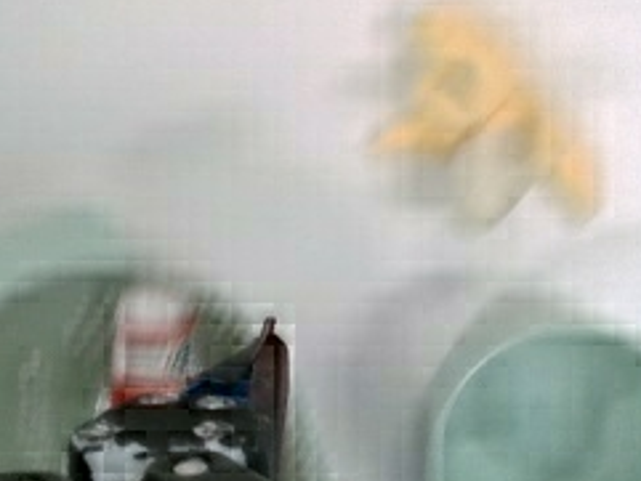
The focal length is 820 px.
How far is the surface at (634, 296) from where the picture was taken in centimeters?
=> Approximately 41.3 cm
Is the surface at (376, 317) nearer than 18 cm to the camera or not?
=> No
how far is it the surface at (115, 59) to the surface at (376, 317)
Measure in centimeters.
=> Approximately 18.3 cm
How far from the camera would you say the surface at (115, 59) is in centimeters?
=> Approximately 40.5 cm
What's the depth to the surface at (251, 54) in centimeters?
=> Approximately 40.8 cm
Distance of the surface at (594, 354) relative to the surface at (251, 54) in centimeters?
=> Approximately 22.5 cm
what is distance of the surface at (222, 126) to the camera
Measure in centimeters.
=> Approximately 40.8 cm
